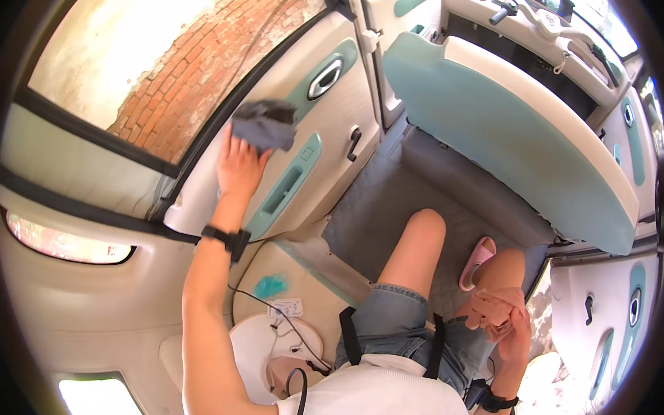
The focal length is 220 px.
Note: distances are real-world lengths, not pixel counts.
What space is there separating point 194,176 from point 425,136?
75.3 centimetres

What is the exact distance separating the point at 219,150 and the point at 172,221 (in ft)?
0.56

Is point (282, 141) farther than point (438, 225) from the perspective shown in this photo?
No

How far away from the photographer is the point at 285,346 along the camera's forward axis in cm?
56.3

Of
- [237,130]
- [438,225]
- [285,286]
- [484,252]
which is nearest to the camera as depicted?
[237,130]

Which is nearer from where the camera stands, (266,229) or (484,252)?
(266,229)

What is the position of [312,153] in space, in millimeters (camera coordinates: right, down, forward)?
(-50, -137, 550)

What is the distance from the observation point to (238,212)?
0.37m

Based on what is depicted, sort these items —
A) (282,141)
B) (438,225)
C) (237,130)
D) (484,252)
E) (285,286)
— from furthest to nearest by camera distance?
(484,252)
(285,286)
(438,225)
(282,141)
(237,130)

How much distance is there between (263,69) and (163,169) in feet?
0.86

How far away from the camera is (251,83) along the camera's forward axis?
349mm

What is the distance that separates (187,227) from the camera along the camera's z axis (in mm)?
386

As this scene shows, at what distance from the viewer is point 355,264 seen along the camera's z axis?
3.205 feet

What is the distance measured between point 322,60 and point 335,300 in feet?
1.98

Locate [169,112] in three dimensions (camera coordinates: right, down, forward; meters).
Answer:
(-0.940, -0.538, 0.936)

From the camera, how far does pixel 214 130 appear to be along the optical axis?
0.34 metres

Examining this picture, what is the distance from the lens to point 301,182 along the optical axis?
55.2 cm

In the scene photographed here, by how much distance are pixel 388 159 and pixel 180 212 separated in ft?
2.94

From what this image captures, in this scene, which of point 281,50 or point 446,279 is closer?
point 281,50

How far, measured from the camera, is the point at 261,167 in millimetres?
419

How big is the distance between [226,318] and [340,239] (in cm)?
60.2

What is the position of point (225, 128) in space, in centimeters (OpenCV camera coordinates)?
(-18.6, -13.6, 34.0)

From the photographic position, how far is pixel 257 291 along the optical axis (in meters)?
0.59
